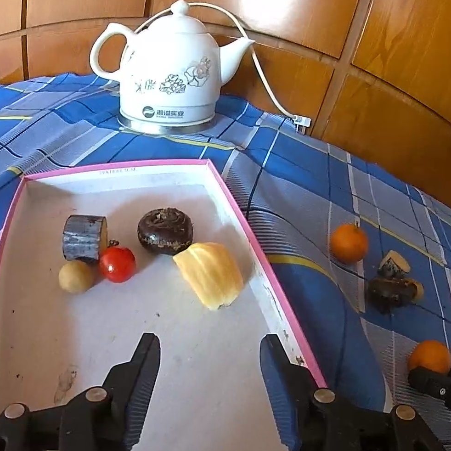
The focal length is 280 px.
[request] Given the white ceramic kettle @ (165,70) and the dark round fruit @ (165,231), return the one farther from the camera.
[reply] The white ceramic kettle, by depth.
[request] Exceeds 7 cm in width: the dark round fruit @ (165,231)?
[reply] No.
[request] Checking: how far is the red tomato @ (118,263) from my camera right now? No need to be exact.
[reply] Close to 18 cm.
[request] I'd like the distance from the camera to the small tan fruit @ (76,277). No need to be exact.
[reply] Close to 17 cm.
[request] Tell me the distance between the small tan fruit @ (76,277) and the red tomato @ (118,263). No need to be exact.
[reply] They're about 3 cm apart.
